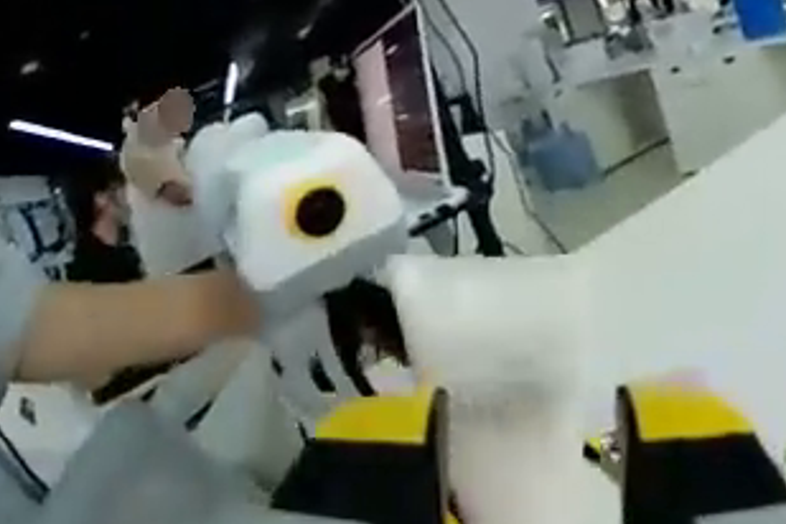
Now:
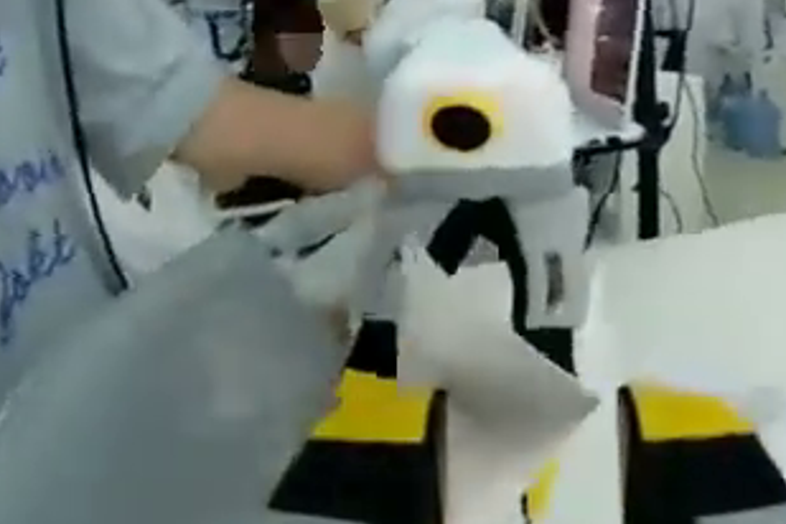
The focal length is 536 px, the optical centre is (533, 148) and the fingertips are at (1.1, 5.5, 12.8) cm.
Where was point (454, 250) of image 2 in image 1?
[341, 340]
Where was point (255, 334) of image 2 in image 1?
[184, 502]
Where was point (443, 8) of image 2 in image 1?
[243, 135]
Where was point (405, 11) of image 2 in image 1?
[209, 148]
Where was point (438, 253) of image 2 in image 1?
[338, 342]
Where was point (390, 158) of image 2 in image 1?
[260, 278]
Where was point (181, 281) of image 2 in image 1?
[96, 469]
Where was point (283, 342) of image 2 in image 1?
[212, 502]
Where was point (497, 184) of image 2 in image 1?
[364, 256]
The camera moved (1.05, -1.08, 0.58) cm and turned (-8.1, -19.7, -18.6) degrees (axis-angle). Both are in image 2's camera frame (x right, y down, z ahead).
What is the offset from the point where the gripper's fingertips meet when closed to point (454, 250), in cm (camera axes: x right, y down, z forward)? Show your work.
Match in image 1: (341, 340)
Lens distortion: too large to triangulate
Estimated depth: about 21.5 cm
Right of the camera: about -3.3 cm
Down from the camera: about 4.2 cm
From the fingertips = (right, down, depth) - fingertips = (-3.3, 4.2, 21.5) - (1.1, 5.5, 12.8) = (-4.4, -1.3, 8.7) cm
Between the fingers? no
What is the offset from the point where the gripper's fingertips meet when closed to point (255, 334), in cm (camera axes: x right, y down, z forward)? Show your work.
Match in image 1: (184, 502)
Lens distortion: too large to triangulate
Estimated depth: about 28.8 cm
Right of the camera: about -17.4 cm
Down from the camera: about 11.6 cm
From the fingertips = (right, down, depth) - fingertips = (-17.4, 11.6, 28.8) - (1.1, 5.5, 12.8) = (-18.5, 6.1, 16.0) cm
Between the fingers? no
